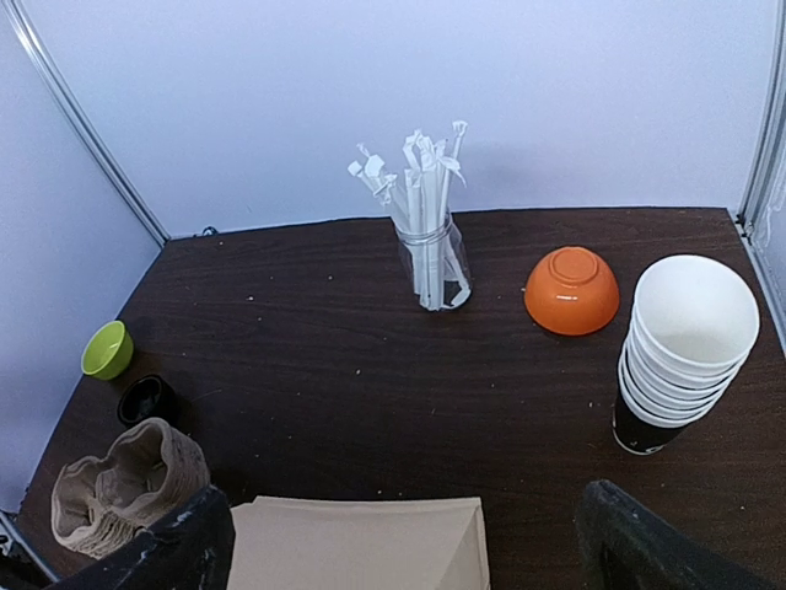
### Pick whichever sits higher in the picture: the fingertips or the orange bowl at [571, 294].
The orange bowl at [571, 294].

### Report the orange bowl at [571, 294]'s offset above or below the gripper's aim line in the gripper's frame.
0.084 metres down.

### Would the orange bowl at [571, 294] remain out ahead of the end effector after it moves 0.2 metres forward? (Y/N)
Y.

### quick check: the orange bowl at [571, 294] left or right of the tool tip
Right.

